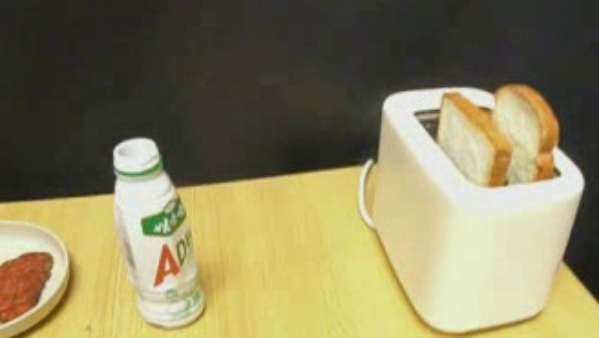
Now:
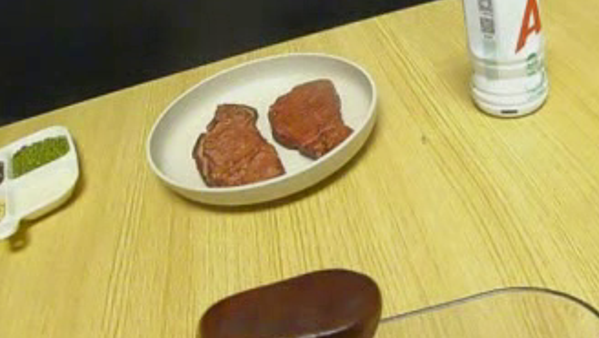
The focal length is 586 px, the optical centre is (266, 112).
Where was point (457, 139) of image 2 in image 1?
[110, 336]
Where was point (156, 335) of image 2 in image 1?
out of view
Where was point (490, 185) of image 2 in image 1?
out of view
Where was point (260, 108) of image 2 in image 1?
out of view
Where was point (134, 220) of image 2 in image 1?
out of view
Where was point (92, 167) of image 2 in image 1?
out of view
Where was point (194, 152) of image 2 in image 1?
out of view
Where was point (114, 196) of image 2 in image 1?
out of view
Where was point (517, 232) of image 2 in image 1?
out of view
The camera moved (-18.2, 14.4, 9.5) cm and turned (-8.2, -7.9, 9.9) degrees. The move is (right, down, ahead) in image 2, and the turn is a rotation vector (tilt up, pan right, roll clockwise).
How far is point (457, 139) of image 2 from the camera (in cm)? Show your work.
Same point in image 1: (110, 336)
Lens distortion: too large to triangulate
Depth ≈ 42.0 cm
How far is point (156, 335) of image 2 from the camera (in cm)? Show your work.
Same point in image 1: out of view, so can't triangulate
Depth ≈ 33.5 cm
